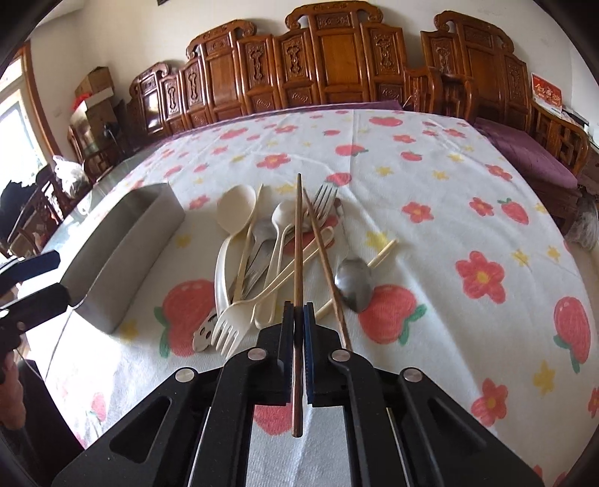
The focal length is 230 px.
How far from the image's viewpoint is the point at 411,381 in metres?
0.061

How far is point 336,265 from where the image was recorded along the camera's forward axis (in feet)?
0.636

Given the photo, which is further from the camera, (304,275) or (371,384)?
(304,275)

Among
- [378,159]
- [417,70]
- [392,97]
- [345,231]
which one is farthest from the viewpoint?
[392,97]

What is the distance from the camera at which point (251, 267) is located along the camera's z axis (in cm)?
20.7

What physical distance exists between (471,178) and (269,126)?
468 mm

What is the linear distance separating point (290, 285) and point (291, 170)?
19.9 centimetres

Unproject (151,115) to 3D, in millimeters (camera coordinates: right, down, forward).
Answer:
(-1150, -1078, 1302)

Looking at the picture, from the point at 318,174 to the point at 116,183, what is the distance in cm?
69.0

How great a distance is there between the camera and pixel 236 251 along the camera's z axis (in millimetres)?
208

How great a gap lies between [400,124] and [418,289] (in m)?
0.416

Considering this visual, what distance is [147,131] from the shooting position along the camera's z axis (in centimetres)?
138.9

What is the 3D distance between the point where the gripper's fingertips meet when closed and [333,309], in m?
0.045

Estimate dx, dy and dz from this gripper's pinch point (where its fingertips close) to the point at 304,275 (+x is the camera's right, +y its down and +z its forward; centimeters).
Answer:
(0.5, -1.7, 6.3)

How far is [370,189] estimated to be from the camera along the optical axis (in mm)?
259

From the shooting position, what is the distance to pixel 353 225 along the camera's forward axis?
0.731 ft

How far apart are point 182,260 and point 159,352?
108mm

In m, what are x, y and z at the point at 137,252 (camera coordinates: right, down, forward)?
(-0.180, -0.001, 0.214)

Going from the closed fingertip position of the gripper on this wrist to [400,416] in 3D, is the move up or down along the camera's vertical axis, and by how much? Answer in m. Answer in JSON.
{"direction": "down", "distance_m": 0.018}

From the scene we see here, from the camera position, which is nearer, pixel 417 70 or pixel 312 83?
pixel 417 70

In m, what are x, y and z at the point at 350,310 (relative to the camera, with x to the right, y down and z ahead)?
(0.039, 0.043, 0.164)

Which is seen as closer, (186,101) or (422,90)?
(422,90)

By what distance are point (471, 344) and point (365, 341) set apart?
8.2 centimetres

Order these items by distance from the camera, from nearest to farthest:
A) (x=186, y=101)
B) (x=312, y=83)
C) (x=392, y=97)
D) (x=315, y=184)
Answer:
(x=315, y=184) → (x=392, y=97) → (x=312, y=83) → (x=186, y=101)

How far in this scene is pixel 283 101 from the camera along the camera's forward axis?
1.083m

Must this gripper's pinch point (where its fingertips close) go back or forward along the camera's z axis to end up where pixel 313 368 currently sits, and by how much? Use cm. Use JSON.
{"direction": "back", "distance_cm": 5.5}

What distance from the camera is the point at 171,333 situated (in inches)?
6.83
